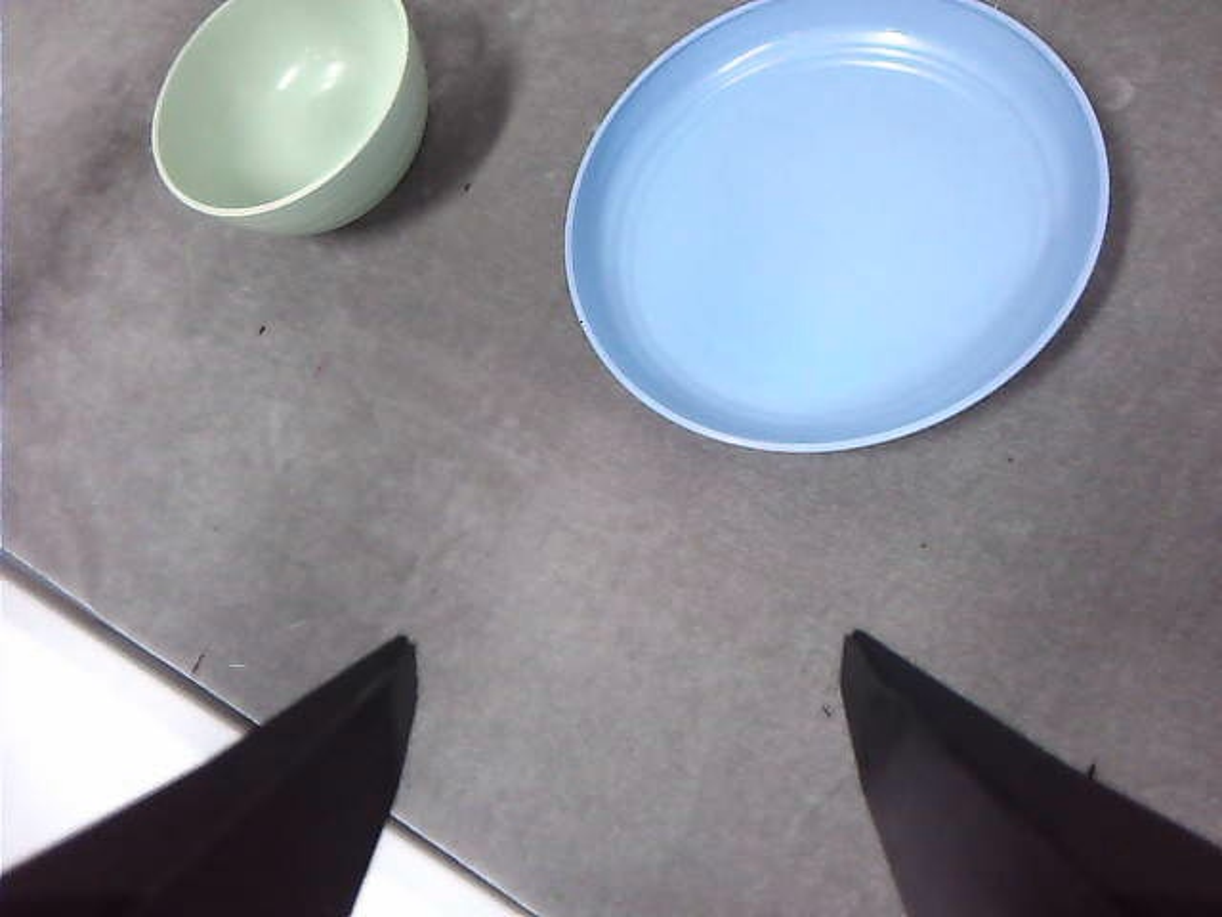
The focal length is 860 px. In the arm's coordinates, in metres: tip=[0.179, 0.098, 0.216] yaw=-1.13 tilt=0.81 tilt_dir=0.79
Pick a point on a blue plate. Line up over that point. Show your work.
Blue plate: at (837, 209)
Spot straight below the gripper: (816, 744)
Error right in the image: about 0.025 m
Error up in the image: about 0.206 m
Image right, in the arm's axes = (cos(yaw), sin(yaw)) = (cos(-1.13), sin(-1.13)) = (0.427, -0.904)
Image up, in the arm's axes = (-sin(yaw), cos(yaw)) = (0.904, 0.427)
Move = error right * image right + error up * image up = 0.025 * (0.427, -0.904) + 0.206 * (0.904, 0.427) = (0.197, 0.065) m
Goal = tip + move = (0.179, 0.098) + (0.197, 0.065) = (0.376, 0.163) m
Length of the move = sqrt(0.197^2 + 0.065^2) = 0.207 m
Lined up to begin with (within 0.02 m)? 0.207 >= 0.02, so no
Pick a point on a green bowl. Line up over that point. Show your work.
Green bowl: at (294, 100)
Spot straight below the gripper: (816, 744)
Error right in the image: about -0.239 m
Error up in the image: about 0.320 m
Image right, in the arm's axes = (cos(yaw), sin(yaw)) = (cos(-1.13), sin(-1.13)) = (0.427, -0.904)
Image up, in the arm's axes = (-sin(yaw), cos(yaw)) = (0.904, 0.427)
Move = error right * image right + error up * image up = -0.239 * (0.427, -0.904) + 0.320 * (0.904, 0.427) = (0.187, 0.353) m
Goal = tip + move = (0.179, 0.098) + (0.187, 0.353) = (0.366, 0.451) m
Length of the move = sqrt(0.187^2 + 0.353^2) = 0.399 m
Lined up to begin with (within 0.02 m)? 0.399 >= 0.02, so no
